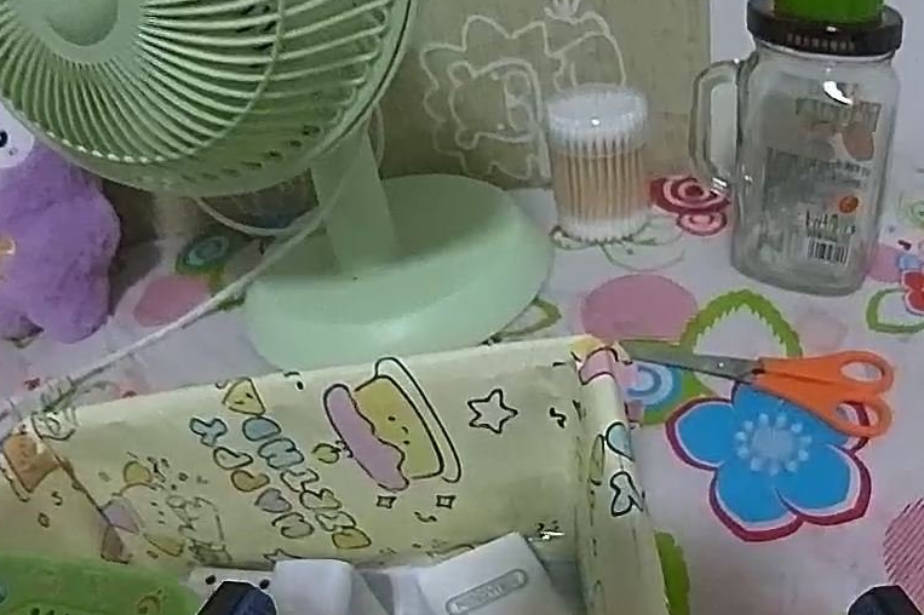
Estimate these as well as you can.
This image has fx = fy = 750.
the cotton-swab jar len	3.5 in.
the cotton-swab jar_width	2.0 in.
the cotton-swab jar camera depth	14.8 in.
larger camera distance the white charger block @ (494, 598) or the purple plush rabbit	The purple plush rabbit.
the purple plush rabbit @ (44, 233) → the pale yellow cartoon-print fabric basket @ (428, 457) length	13.2 in.
